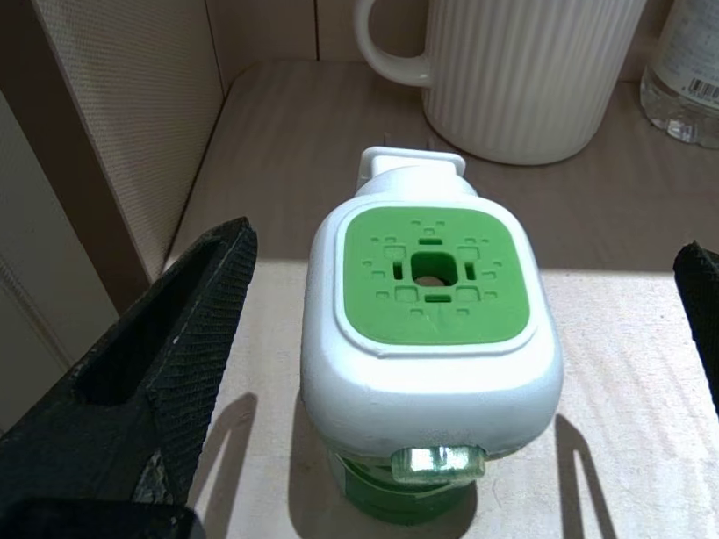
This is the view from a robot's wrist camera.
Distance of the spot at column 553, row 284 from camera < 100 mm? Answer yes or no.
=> No
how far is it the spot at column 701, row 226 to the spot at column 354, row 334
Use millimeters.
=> 198
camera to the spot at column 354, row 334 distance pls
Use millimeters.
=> 94
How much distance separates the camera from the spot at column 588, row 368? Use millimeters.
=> 176
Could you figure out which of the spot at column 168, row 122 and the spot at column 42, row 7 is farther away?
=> spot at column 168, row 122
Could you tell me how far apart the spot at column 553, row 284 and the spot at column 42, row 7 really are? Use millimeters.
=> 169
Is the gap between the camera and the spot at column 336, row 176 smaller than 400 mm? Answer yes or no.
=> Yes
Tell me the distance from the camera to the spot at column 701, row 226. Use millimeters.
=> 226
